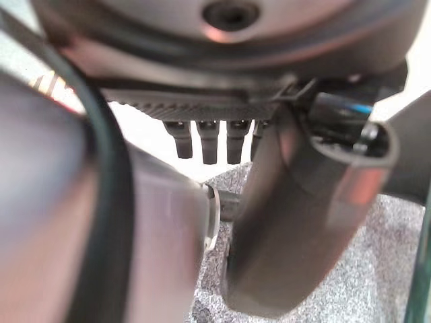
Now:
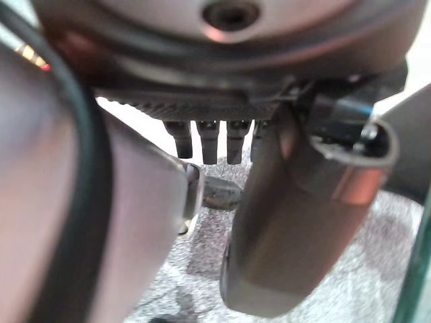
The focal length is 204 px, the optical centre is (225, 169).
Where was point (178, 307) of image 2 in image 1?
[196, 321]
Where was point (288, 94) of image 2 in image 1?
on the gripper
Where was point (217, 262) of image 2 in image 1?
hidden
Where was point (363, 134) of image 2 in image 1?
on the gripper
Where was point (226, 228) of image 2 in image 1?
hidden
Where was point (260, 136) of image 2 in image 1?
on the gripper
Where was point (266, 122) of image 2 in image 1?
on the gripper
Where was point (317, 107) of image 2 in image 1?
on the gripper
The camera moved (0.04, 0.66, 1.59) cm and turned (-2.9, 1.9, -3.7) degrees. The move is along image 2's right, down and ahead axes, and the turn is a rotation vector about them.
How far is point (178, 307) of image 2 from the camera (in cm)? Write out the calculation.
Match in image 1: (196, 321)
Lens distortion: small
Without the rotation = (196, 321) rotated by (2.9, -1.9, 3.7) degrees = (181, 304)
Parallax in x = 181 - 178 = 3 px, too small to triangulate
Depth by eye ≈ 44.1 cm
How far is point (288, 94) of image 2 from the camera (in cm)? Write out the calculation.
Match in image 1: it moves with the camera, so can't triangulate
Depth by eye ≈ 5.9 cm
